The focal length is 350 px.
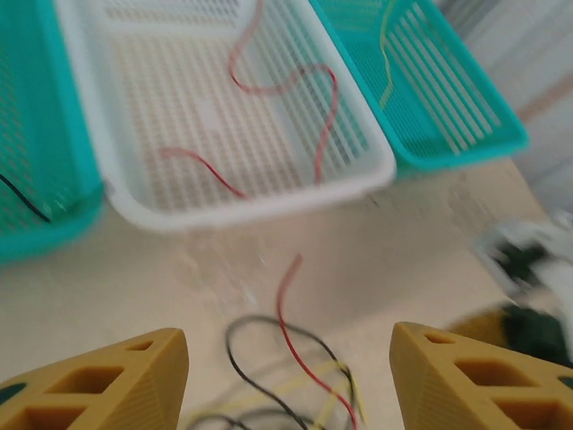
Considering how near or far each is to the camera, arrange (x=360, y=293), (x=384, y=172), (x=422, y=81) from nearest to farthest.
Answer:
(x=384, y=172)
(x=360, y=293)
(x=422, y=81)

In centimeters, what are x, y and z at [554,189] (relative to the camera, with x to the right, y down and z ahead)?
(51.3, -4.4, 65.2)

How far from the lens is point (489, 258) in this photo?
0.194 metres

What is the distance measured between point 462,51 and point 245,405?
56.4 cm

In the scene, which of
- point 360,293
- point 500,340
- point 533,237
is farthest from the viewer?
point 360,293

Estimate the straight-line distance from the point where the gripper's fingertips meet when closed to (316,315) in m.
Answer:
0.277

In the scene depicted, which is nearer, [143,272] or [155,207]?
[143,272]

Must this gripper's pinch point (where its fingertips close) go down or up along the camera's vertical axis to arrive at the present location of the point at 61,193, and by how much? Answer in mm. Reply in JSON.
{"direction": "up", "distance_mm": 49}

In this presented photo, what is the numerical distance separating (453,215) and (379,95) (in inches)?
8.82

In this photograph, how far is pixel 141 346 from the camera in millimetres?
80

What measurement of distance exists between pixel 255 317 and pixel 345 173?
0.180 m

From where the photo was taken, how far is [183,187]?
358 mm

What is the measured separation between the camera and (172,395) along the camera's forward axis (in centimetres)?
8.4

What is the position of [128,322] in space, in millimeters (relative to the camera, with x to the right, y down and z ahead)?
(-130, 92, 291)

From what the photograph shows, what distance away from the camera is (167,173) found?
35.8 centimetres

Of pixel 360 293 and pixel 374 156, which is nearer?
pixel 374 156

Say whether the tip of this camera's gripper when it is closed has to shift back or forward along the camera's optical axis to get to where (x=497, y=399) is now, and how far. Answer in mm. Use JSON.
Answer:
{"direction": "back", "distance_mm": 36}

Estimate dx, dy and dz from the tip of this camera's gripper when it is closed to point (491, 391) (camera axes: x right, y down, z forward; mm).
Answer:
(35, -4, -35)

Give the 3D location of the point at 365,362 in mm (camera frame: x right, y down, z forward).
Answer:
(85, 153, 356)

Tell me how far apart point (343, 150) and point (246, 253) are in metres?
0.155

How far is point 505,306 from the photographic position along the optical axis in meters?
0.252

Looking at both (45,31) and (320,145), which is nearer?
(45,31)

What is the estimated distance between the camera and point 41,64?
0.921 ft

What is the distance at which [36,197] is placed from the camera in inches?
11.90

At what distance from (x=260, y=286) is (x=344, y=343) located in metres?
0.104

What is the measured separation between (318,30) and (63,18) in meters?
0.257

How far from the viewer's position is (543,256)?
17.7 centimetres
